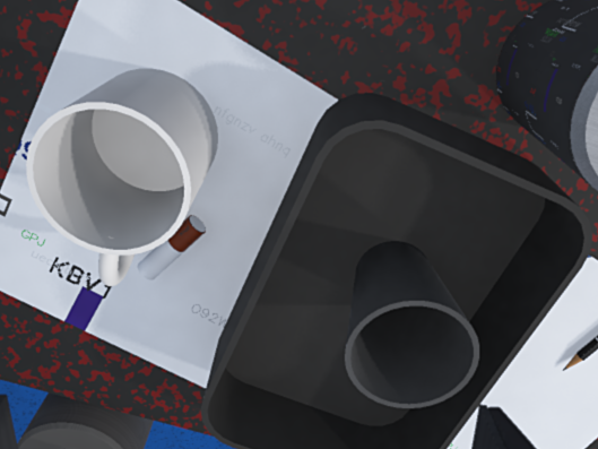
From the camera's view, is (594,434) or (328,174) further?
(594,434)

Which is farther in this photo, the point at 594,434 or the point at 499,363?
the point at 594,434

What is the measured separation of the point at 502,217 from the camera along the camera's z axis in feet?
1.142

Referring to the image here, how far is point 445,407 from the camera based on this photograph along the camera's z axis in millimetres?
369

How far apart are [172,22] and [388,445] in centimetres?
31.5

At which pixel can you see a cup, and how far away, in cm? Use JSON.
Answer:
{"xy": [406, 337], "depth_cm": 34.7}

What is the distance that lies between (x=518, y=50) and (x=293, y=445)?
0.911 ft

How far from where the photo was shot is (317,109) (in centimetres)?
32.5

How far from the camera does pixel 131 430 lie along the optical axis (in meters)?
0.442

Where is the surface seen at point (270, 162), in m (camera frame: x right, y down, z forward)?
(-0.017, -0.037, 0.340)

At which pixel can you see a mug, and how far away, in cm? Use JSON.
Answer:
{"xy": [123, 165], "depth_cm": 34.0}

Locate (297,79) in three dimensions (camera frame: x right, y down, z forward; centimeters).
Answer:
(-0.1, -8.2, 31.8)

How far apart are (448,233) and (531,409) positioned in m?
0.164

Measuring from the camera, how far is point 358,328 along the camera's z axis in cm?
28.7

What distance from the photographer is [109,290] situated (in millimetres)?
384

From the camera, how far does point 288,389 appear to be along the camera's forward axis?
41.3 centimetres

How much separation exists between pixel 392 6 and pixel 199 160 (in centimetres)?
13.2

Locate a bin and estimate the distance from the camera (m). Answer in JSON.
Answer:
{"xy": [311, 285], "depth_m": 0.374}

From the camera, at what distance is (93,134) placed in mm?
332

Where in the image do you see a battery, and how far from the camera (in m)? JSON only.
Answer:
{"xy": [172, 248], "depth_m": 0.352}

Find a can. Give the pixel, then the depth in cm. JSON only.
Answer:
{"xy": [592, 91], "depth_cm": 20.9}
